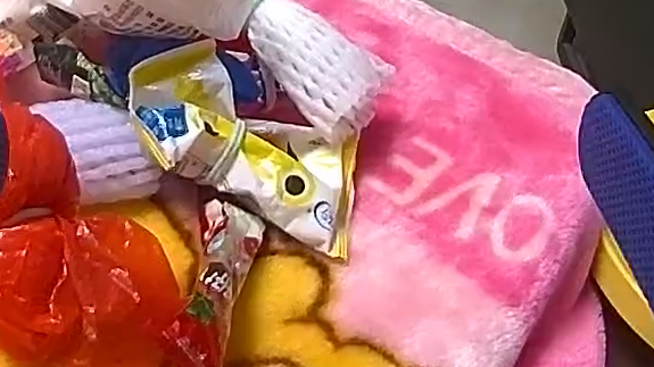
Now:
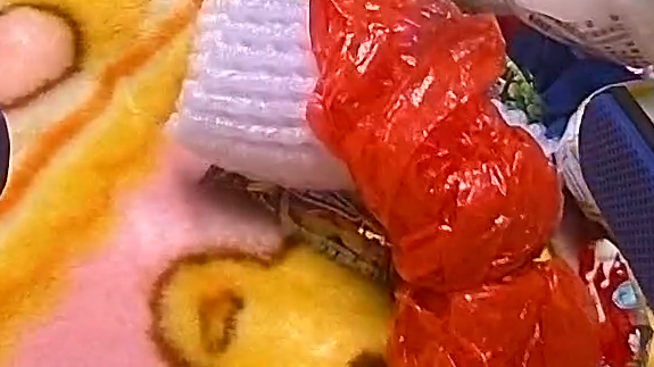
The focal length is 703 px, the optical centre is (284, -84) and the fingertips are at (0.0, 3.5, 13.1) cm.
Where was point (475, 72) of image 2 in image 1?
out of view
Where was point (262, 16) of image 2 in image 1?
out of view
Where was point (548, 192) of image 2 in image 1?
[44, 150]
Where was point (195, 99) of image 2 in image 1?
out of view
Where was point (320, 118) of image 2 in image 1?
out of view
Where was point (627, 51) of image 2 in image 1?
[155, 22]
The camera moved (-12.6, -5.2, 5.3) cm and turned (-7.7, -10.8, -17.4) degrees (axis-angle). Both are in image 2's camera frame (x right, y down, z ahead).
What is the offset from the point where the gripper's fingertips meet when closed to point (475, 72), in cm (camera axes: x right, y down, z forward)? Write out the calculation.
In image 1: out of view, so can't triangulate
Depth by eye ≈ 18.1 cm
Right of the camera ≈ 5.2 cm
Down from the camera ≈ 4.2 cm
Offset = (right, down, depth) − fingertips = (5.2, 4.2, 18.1) − (0.0, 3.5, 13.1) = (5.2, 0.7, 5.0) cm
Between the fingers? no
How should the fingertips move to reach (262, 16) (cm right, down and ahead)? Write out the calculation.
In image 1: out of view, so can't triangulate
Depth by eye ≈ 20.0 cm
Right of the camera = (x − centre x) × depth / focal length = (262 − 284) × 20.0 / 703 = -0.6 cm
Down from the camera = (y − centre y) × depth / focal length = (16 − (-84)) × 20.0 / 703 = 2.8 cm
Offset = (right, down, depth) − fingertips = (-0.6, 2.8, 20.0) − (0.0, 3.5, 13.1) = (-0.6, -0.7, 6.9) cm
Between the fingers? no
